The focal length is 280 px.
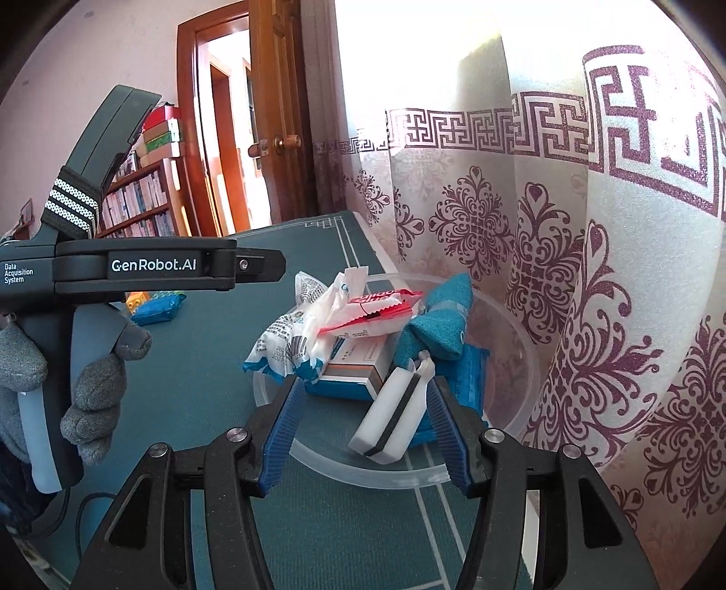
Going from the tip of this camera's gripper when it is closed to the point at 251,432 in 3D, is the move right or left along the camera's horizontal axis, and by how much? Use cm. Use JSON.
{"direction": "left", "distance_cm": 3.7}

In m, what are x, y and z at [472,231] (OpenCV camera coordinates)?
(0.140, -0.097, 0.330)

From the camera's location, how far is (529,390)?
0.164m

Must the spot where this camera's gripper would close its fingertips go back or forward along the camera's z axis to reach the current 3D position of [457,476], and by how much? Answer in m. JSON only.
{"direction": "back", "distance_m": 0.061}

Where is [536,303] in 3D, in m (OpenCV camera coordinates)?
(0.145, -0.003, 0.202)

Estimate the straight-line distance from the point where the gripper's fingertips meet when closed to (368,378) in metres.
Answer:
0.062

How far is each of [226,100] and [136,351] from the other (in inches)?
114.23

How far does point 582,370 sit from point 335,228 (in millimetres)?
532

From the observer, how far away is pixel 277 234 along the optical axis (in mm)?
580

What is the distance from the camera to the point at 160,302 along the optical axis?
13.44 inches

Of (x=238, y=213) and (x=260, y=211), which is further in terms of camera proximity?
(x=260, y=211)

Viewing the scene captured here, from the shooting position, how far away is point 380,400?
159 millimetres

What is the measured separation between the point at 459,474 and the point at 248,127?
11.617ft

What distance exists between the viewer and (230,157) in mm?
2122

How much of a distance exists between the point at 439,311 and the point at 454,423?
129 mm

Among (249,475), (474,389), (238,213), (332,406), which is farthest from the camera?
(238,213)

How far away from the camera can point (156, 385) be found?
0.235 m

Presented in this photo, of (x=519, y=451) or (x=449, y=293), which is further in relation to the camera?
(x=449, y=293)

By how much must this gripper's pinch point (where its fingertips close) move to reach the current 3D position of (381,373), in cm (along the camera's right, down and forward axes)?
(1.2, 1.3, 7.2)

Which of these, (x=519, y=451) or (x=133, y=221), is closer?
(x=519, y=451)

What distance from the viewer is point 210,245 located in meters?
0.094

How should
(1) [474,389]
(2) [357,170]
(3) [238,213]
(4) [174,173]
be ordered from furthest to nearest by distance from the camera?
(3) [238,213] → (4) [174,173] → (2) [357,170] → (1) [474,389]

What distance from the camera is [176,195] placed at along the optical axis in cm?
122.6

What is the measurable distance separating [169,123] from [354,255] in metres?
1.518

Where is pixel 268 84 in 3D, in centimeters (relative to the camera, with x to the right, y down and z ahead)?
(-31.0, -72.7, 65.7)

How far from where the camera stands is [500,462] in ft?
0.204

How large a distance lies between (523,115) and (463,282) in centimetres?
15.3
